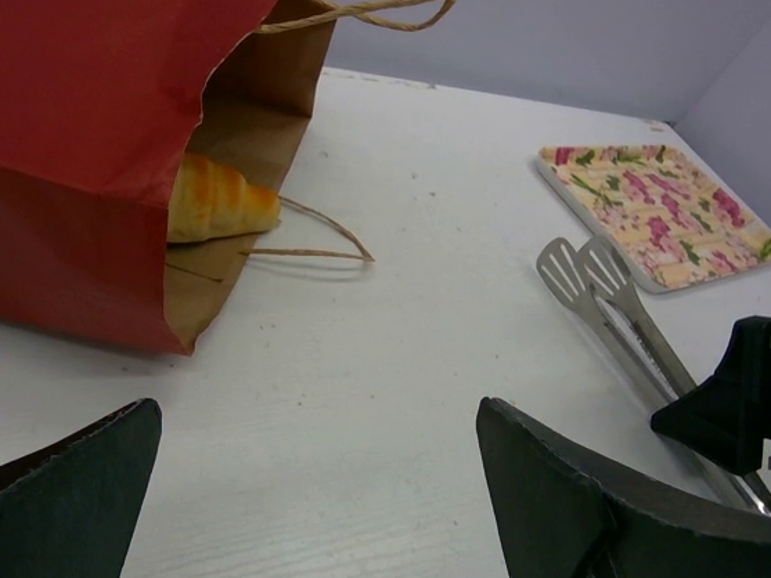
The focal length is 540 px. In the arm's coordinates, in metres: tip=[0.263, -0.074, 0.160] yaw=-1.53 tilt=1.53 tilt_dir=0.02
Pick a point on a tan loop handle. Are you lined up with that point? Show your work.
Tan loop handle: at (335, 10)
Spot straight below the gripper: (244, 556)
Offset right in the picture ≈ -0.005 m, after correcting for the viewing angle (in raw pixels, the point is right of the landing spot)
Offset up in the picture ≈ 0.220 m
Picture right, in the arm's axes = (cos(yaw), sin(yaw)) = (cos(-1.53), sin(-1.53)) = (0.041, -0.999)
Picture up, in the arm's axes = (-sin(yaw), cos(yaw)) = (0.999, 0.041)
Move = offset right × picture right + offset up × picture up = -0.005 × (0.041, -0.999) + 0.220 × (0.999, 0.041) = (0.220, 0.014) m
Target = tip + move = (0.263, -0.074) + (0.220, 0.014) = (0.483, -0.060) m
Distance to move = √(0.220² + 0.014²) = 0.220 m
Lined up (within 0.02 m)? 0.220 ≥ 0.02, so no
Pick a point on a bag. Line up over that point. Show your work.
Bag: at (58, 97)
Spot straight below the gripper: (244, 556)
Offset right in the picture ≈ -0.110 m
Offset up in the picture ≈ 0.130 m
Picture right, in the arm's axes = (cos(yaw), sin(yaw)) = (cos(-1.53), sin(-1.53)) = (0.041, -0.999)
Picture up, in the arm's axes = (-sin(yaw), cos(yaw)) = (0.999, 0.041)
Move = offset right × picture right + offset up × picture up = -0.110 × (0.041, -0.999) + 0.130 × (0.999, 0.041) = (0.125, 0.115) m
Target = tip + move = (0.263, -0.074) + (0.125, 0.115) = (0.388, 0.041) m
Distance to move = √(0.125² + 0.115²) = 0.170 m
Lined up to begin with (within 0.02 m)? 0.170 ≥ 0.02, so no
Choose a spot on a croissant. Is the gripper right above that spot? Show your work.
Croissant: at (215, 203)
Spot straight below the gripper: (244, 556)
Offset right in the picture ≈ -0.050 m
Offset up in the picture ≈ 0.208 m
Picture right, in the arm's axes = (cos(yaw), sin(yaw)) = (cos(-1.53), sin(-1.53)) = (0.041, -0.999)
Picture up, in the arm's axes = (-sin(yaw), cos(yaw)) = (0.999, 0.041)
Move = offset right × picture right + offset up × picture up = -0.050 × (0.041, -0.999) + 0.208 × (0.999, 0.041) = (0.206, 0.058) m
Target = tip + move = (0.263, -0.074) + (0.206, 0.058) = (0.469, -0.016) m
Distance to move = √(0.206² + 0.058²) = 0.214 m
Lined up (within 0.02 m)? 0.214 ≥ 0.02, so no
